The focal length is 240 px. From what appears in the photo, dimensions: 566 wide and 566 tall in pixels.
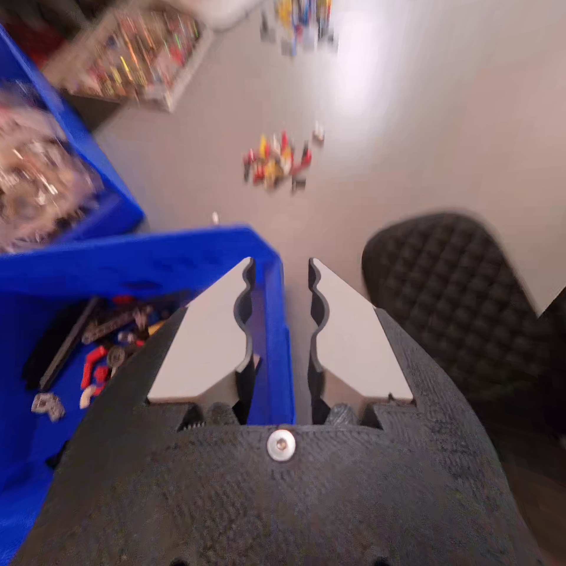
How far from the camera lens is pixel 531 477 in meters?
0.220

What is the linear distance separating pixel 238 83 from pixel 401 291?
353mm

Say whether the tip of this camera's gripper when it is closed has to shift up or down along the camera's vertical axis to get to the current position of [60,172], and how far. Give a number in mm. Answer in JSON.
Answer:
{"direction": "up", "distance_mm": 113}

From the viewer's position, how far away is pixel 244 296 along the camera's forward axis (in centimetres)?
10.1

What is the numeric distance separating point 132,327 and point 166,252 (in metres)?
0.126

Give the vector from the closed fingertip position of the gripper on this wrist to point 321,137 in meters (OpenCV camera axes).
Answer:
(0.047, -0.163, 0.138)

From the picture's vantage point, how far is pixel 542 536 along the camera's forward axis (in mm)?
219

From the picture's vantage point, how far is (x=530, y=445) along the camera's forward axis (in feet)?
0.675

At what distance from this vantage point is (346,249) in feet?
0.846

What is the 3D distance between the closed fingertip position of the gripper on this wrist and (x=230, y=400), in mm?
97

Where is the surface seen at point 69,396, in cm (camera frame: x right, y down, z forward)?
(-23.1, 12.2, 25.7)

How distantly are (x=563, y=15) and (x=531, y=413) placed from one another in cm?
45.3

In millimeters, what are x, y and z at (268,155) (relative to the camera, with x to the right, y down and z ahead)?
(-18, -159, 296)

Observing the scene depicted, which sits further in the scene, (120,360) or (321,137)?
(321,137)

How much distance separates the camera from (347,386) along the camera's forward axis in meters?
0.066

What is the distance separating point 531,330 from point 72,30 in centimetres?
253.5

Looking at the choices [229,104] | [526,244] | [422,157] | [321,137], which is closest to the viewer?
[526,244]

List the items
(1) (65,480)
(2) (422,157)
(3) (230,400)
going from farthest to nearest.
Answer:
(2) (422,157), (3) (230,400), (1) (65,480)

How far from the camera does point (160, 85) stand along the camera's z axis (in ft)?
1.155

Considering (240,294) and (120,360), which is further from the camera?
(120,360)

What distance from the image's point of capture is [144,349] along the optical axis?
0.076 metres

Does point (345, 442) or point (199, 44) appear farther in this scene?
point (199, 44)

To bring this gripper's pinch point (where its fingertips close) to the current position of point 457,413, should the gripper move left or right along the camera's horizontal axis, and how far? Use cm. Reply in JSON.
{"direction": "right", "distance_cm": 4.4}

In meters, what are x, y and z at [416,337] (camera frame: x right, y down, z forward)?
(0.118, 0.048, 0.210)

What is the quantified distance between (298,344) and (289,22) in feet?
1.479

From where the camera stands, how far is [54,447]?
24.6cm

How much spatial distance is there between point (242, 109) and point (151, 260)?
253 mm
